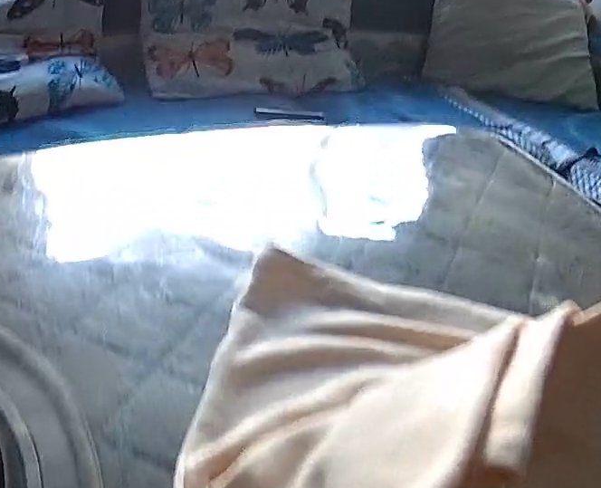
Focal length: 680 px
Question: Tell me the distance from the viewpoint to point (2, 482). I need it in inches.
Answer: around 9.9 in

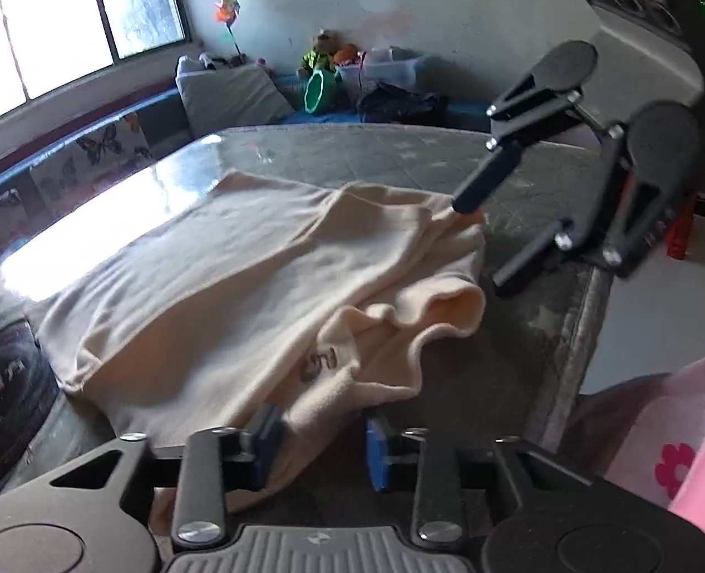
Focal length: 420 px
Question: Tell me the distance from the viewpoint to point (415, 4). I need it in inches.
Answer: around 69.9 in

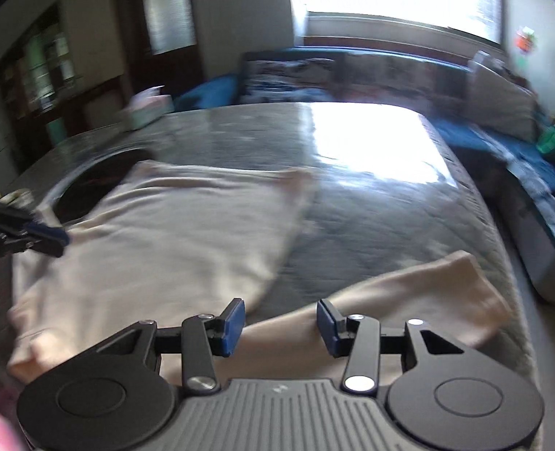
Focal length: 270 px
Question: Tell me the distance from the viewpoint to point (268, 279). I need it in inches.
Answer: around 8.8 in

